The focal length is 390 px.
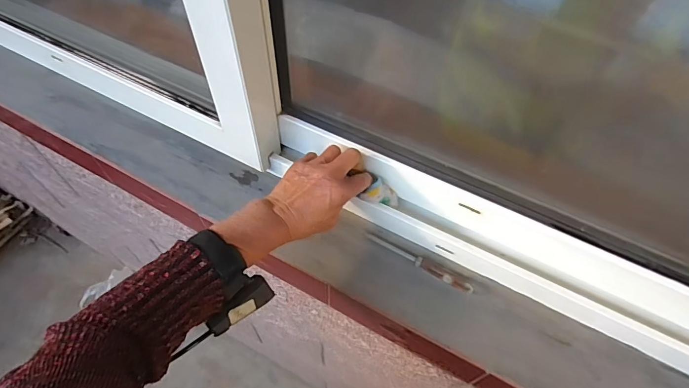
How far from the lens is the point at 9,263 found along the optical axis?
4.825ft

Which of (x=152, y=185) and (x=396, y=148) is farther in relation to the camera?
(x=152, y=185)

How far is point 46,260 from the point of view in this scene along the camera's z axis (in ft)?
4.930

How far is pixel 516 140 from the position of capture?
662 mm

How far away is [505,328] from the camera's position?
447 millimetres

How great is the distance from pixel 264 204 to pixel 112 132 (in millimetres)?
338

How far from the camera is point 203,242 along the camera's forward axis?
365 millimetres

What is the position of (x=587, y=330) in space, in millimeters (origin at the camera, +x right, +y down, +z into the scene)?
(277, 156, 450)

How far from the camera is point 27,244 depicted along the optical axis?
150.4 centimetres

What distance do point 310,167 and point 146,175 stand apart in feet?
0.881

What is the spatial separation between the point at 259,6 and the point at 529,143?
67.3 centimetres

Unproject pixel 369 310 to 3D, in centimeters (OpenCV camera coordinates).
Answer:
(3.0, 14.1, 47.8)

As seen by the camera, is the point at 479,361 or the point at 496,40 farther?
the point at 496,40

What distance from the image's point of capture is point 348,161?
44.4cm

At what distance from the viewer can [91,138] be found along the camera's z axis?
0.591 metres

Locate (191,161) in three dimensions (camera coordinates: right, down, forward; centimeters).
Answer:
(-22.1, -4.7, 57.0)

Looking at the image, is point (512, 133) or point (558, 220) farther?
point (512, 133)

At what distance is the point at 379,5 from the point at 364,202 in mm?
1886

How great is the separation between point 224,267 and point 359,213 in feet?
0.692

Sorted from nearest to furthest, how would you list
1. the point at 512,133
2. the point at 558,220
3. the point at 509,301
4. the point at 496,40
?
the point at 558,220
the point at 509,301
the point at 512,133
the point at 496,40

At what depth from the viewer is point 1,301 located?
1.442 metres

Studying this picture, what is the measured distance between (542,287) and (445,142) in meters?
0.441

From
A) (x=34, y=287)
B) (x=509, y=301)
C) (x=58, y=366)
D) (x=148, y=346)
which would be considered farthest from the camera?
(x=34, y=287)
